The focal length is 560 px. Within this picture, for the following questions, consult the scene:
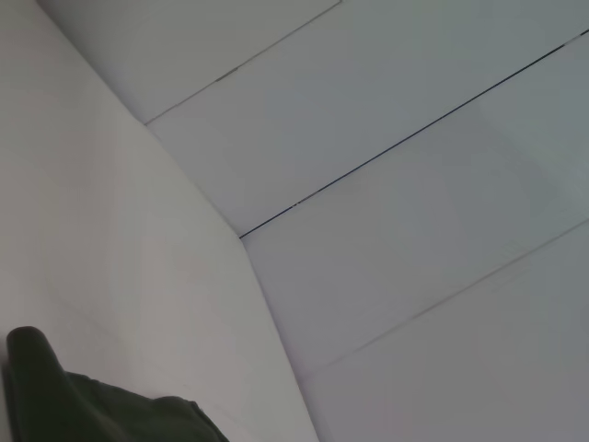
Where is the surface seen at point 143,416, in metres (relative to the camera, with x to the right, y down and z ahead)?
(-0.114, 0.151, 0.443)

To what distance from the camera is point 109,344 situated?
46.4 cm

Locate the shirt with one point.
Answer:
(84, 405)

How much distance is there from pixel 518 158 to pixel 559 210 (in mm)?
138

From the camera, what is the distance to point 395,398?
950 millimetres

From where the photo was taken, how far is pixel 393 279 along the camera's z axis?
1071 millimetres

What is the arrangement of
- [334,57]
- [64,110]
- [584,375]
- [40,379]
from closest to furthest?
[40,379]
[64,110]
[584,375]
[334,57]

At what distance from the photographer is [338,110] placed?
1115mm

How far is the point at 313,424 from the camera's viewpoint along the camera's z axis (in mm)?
985

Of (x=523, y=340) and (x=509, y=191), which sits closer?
(x=523, y=340)

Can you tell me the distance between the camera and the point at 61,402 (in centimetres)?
31.4

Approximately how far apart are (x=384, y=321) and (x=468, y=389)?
190mm

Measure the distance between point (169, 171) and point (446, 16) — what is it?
1.917 feet

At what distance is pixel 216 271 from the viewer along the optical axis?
922mm

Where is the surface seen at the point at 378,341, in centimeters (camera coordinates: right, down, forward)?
(16.4, 21.1, 101.8)

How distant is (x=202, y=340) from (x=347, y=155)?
2.113 ft

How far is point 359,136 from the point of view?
3.872 feet

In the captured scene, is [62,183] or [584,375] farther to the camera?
[584,375]
